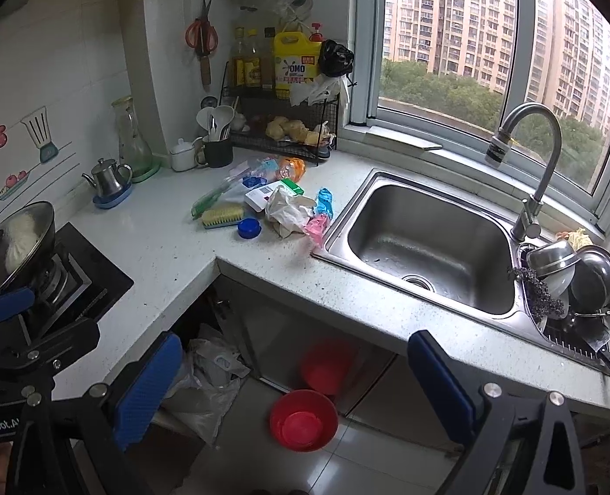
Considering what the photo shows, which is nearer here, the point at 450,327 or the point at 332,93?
the point at 450,327

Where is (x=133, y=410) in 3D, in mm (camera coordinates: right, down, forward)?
(-54, 51, 59)

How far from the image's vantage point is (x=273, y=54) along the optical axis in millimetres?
604

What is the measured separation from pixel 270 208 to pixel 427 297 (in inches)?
12.50

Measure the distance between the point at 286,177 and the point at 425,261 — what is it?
464mm

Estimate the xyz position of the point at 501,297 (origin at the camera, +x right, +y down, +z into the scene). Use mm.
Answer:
(431, 105, 458)

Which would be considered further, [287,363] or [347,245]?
[287,363]

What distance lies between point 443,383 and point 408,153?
0.778 meters

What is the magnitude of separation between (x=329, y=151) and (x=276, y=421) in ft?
2.900

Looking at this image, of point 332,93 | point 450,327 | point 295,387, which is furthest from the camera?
point 295,387

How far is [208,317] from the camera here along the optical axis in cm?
76.4

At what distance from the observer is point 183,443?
69.9 cm

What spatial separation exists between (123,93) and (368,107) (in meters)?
0.774

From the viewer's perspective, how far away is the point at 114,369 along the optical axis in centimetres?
28.5

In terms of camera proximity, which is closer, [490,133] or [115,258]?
[115,258]

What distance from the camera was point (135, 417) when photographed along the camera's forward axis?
59mm

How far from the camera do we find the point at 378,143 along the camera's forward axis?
0.752m

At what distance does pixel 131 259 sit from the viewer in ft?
1.444

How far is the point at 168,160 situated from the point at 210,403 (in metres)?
0.813

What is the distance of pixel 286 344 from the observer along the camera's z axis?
59.8 centimetres

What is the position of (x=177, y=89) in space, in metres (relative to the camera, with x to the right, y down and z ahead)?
(-0.369, -0.470, 0.619)

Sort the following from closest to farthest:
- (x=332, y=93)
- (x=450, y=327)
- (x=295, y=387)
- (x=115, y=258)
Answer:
(x=450, y=327) < (x=115, y=258) < (x=332, y=93) < (x=295, y=387)

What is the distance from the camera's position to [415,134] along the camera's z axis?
2.454 feet
